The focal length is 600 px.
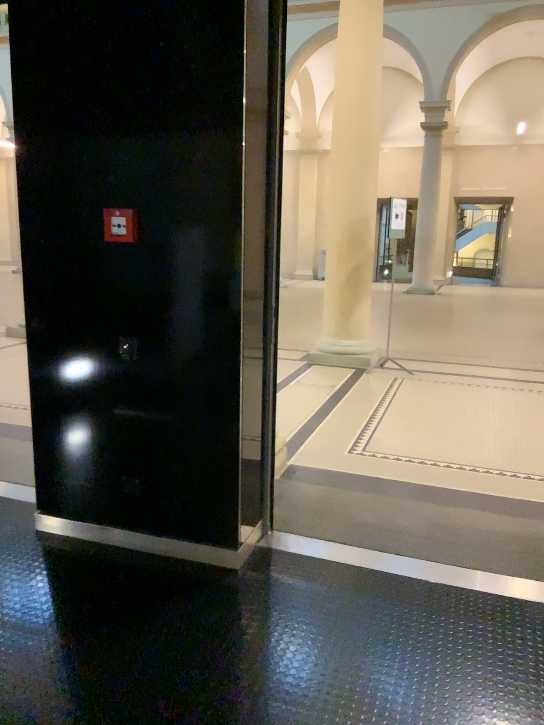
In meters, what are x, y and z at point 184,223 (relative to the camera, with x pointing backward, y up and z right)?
(-2.42, 0.52, -0.35)

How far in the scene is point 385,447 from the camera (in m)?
4.14

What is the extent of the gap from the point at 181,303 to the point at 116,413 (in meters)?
0.60

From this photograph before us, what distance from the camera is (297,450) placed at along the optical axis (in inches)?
160

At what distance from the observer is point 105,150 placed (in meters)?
2.47

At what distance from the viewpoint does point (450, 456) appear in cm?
399

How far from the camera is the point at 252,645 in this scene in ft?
7.13

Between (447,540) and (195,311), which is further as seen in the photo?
(447,540)

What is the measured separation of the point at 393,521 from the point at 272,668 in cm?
122

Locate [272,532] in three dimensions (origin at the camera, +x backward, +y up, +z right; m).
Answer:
(-2.94, -0.87, 0.01)

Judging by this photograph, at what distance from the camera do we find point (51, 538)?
282cm

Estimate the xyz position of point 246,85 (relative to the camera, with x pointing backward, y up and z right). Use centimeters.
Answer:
(-225, 100, -9)

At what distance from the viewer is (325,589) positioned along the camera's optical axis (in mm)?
2502

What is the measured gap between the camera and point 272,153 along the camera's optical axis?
2586 millimetres

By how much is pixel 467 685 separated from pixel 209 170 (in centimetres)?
205

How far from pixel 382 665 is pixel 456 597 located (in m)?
0.52

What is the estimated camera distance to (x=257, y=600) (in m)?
2.43

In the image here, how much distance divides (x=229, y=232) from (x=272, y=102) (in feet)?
1.99

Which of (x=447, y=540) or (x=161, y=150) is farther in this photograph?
(x=447, y=540)

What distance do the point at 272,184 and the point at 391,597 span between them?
1.79 metres
